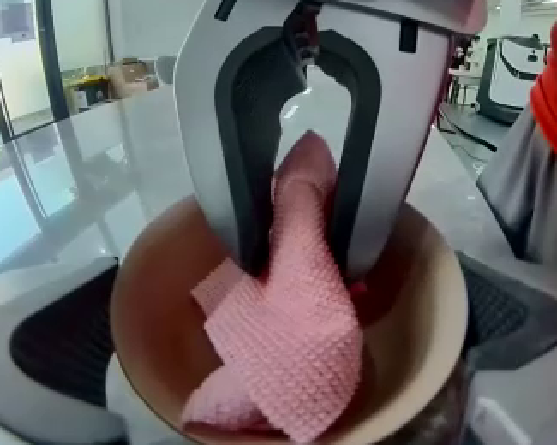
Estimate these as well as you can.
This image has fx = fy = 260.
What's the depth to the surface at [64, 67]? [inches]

About 91.7 in

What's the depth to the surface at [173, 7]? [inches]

About 130.6 in

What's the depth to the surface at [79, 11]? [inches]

About 84.0 in

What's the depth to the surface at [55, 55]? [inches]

About 84.0 in

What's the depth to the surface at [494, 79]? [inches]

About 91.9 in

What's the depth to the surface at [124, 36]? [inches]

About 107.6 in

